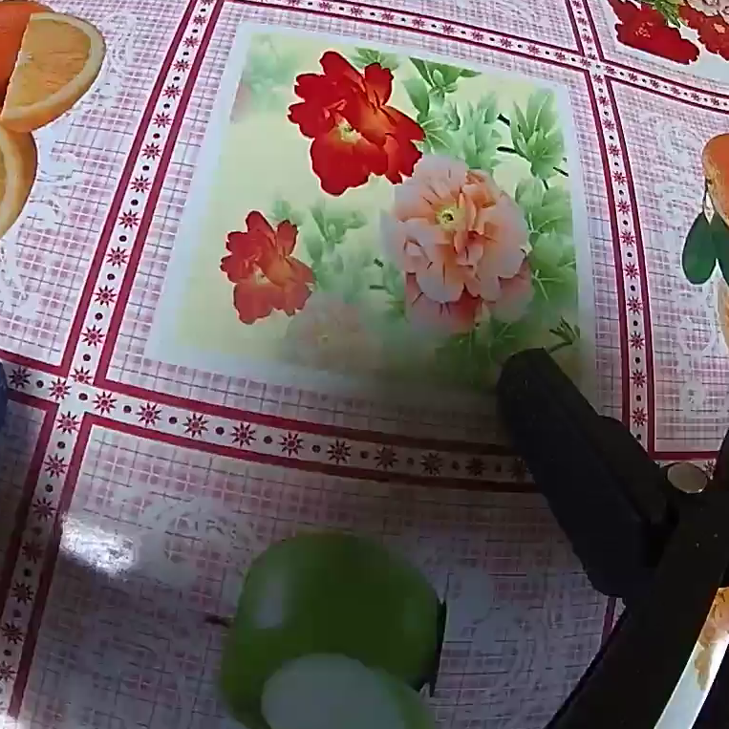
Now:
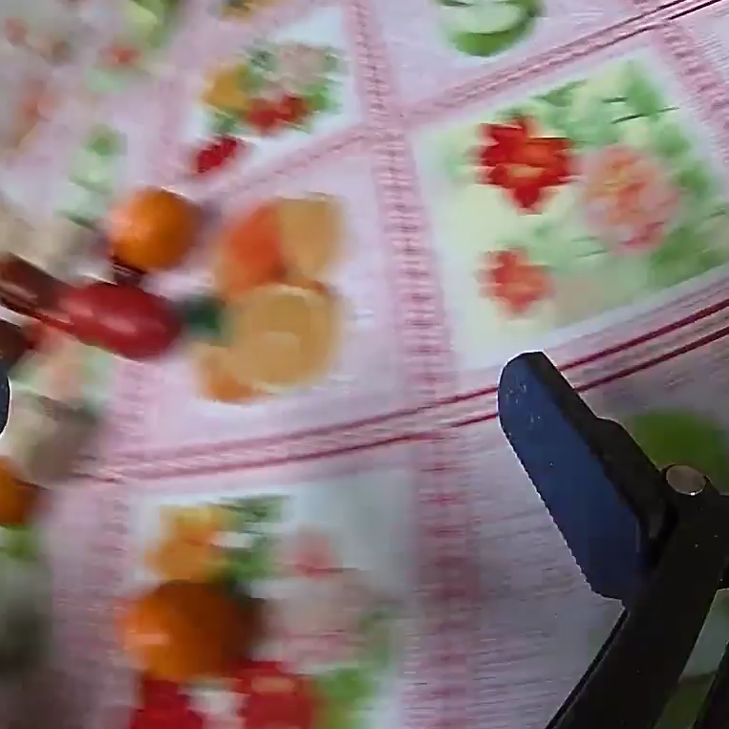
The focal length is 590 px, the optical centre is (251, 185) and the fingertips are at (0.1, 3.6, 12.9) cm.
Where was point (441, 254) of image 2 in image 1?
[193, 181]
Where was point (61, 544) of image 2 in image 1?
out of view
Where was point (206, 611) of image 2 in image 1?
out of view
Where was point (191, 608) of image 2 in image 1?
out of view
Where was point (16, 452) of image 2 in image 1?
out of view
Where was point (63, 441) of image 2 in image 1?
out of view
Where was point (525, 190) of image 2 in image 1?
[339, 159]
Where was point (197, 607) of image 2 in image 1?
out of view
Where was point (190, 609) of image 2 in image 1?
out of view
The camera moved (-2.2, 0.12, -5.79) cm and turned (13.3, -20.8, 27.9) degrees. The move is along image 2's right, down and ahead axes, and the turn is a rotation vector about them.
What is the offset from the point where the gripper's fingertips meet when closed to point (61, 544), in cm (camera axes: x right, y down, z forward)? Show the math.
Match in image 1: out of view, so can't triangulate
Depth by eye ≈ 19.8 cm
Right of the camera ≈ -7.7 cm
Down from the camera ≈ 14.6 cm
Offset = (right, down, depth) - fingertips = (-7.7, 14.6, 19.8) - (0.1, 3.6, 12.9) = (-7.8, 11.0, 6.9) cm
Between the fingers? no
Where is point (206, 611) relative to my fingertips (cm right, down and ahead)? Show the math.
Match in image 1: out of view, so can't triangulate
Depth by eye ≈ 13.2 cm
Right of the camera ≈ -1.2 cm
Down from the camera ≈ 11.8 cm
Offset = (right, down, depth) - fingertips = (-1.2, 11.8, 13.2) - (0.1, 3.6, 12.9) = (-1.3, 8.2, 0.3) cm
Between the fingers? no
